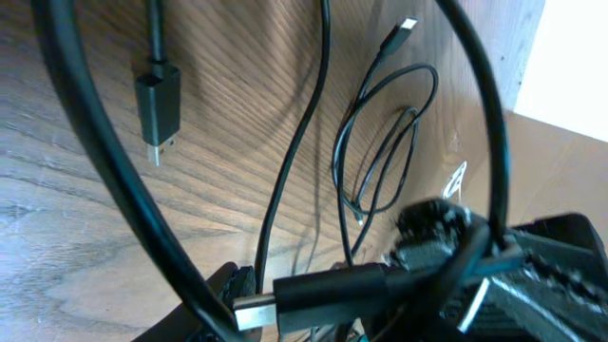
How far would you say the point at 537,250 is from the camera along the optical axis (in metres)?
0.096

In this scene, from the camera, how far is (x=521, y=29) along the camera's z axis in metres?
0.520

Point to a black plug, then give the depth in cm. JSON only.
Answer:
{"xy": [328, 289], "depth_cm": 7.8}

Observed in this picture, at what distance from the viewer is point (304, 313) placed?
7.7cm

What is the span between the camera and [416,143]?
387mm

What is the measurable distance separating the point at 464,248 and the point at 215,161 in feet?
0.391

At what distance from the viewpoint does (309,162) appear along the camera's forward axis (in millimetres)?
225

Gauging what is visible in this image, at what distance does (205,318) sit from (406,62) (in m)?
0.257

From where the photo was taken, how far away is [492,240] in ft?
0.300

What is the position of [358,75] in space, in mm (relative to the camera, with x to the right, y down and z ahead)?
(37, -68, 217)

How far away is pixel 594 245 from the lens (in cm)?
11.7

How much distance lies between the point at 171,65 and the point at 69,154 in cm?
4.8

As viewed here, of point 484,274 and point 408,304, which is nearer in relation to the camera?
point 408,304

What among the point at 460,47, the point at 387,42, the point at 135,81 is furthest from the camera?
the point at 460,47

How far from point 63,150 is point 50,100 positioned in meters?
0.018

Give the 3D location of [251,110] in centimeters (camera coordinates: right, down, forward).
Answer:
(-2.8, -3.1, 15.9)

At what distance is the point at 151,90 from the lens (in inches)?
4.33

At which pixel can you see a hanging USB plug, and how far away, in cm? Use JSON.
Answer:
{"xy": [159, 105], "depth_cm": 11.6}

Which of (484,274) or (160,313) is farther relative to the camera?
(160,313)
